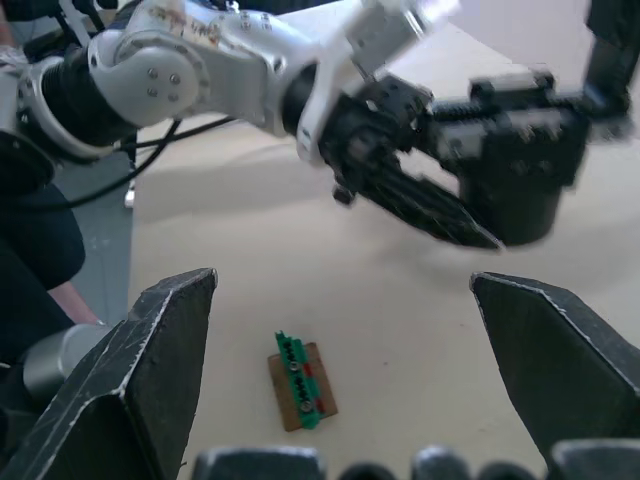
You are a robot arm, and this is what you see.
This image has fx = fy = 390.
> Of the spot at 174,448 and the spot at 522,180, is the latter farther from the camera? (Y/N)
Y.
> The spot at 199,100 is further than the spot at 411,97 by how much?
The spot at 199,100 is farther by 0.038 m.
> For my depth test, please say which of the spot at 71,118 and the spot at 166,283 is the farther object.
The spot at 71,118, I'd say.
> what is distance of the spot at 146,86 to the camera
Approximately 0.217 m.
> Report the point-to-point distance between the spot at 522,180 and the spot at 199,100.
They're about 0.181 m apart.
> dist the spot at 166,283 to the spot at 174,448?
About 0.031 m.
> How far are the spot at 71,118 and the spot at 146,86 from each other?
Best guess: 0.056 m.
